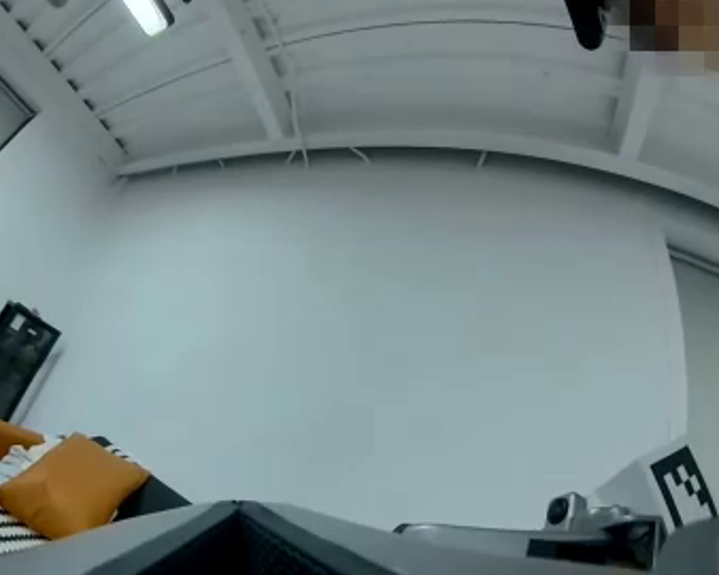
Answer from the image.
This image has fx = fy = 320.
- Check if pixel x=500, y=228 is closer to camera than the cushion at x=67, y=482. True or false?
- false
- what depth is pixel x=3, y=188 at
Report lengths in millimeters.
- 1513mm
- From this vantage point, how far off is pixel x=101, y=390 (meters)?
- 1.27m
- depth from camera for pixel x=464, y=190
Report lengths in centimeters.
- 175cm
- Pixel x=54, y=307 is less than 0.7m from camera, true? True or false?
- false
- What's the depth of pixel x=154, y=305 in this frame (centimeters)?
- 158cm
